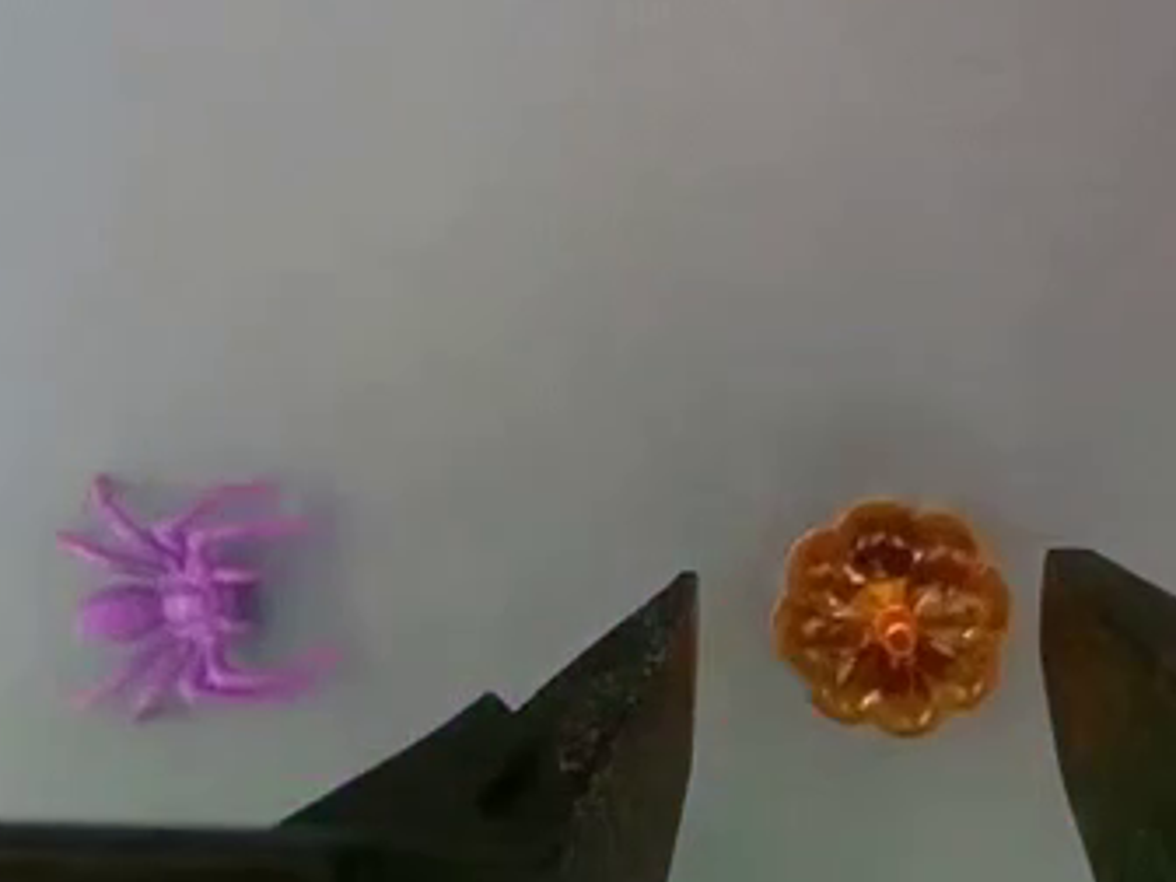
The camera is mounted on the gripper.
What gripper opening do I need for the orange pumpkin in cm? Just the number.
2.3
